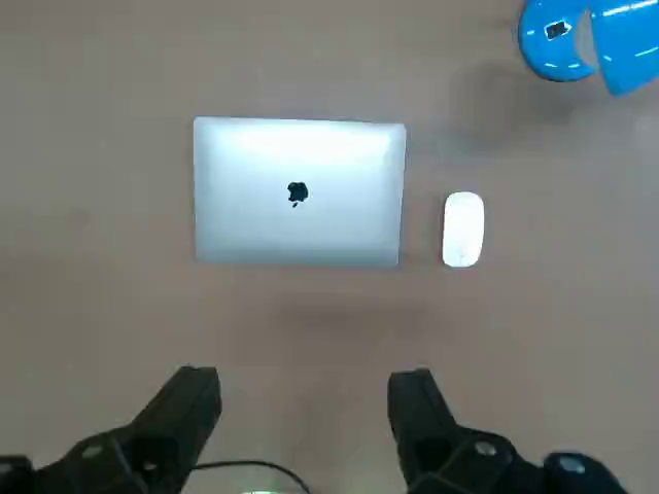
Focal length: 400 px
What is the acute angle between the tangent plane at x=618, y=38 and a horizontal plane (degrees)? 13
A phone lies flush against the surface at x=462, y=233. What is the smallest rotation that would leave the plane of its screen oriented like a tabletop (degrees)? 1
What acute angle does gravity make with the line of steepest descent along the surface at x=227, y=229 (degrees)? 87
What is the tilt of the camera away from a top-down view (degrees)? 10
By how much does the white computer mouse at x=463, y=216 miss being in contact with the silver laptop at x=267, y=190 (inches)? 2.4
